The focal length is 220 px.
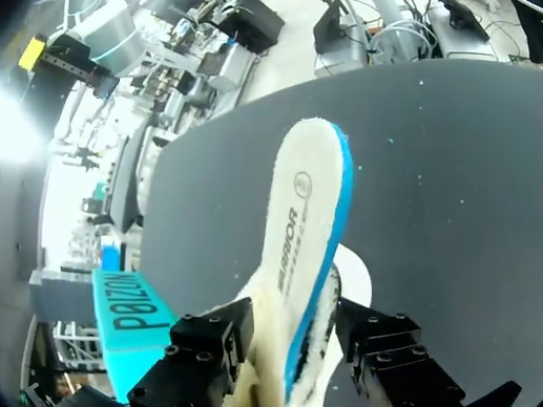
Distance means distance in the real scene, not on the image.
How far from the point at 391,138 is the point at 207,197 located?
261 mm

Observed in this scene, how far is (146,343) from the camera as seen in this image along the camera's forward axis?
0.23 m

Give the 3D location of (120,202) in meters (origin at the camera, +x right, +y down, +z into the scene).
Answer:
(-0.945, -0.025, 1.151)

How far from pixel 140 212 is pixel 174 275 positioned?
3.002ft

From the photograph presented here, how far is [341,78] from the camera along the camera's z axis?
0.663 ft

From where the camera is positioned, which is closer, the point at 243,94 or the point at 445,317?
the point at 445,317

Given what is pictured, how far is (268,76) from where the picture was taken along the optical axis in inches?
62.96

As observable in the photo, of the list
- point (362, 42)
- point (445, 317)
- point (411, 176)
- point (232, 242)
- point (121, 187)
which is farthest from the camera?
point (121, 187)

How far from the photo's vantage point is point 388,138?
157mm

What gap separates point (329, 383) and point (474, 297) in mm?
140

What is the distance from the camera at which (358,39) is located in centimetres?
70.5

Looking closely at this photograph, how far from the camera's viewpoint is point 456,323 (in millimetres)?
92

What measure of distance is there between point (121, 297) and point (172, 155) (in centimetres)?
34.7

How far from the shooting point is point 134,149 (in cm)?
110.8

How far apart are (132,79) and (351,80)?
351.4 centimetres

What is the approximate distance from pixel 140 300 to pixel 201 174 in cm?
29.0

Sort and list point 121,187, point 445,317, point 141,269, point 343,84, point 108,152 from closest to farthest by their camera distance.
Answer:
point 445,317 → point 343,84 → point 141,269 → point 121,187 → point 108,152

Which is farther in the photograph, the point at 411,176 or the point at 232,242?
the point at 232,242

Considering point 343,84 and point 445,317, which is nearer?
point 445,317

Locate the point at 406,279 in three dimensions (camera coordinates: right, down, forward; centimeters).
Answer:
(9.3, 5.2, 12.6)

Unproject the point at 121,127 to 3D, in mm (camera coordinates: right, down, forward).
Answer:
(-3122, -1619, 3622)

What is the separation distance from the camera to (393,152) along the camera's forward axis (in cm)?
15.2

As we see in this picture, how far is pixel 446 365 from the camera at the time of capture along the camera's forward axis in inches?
3.35
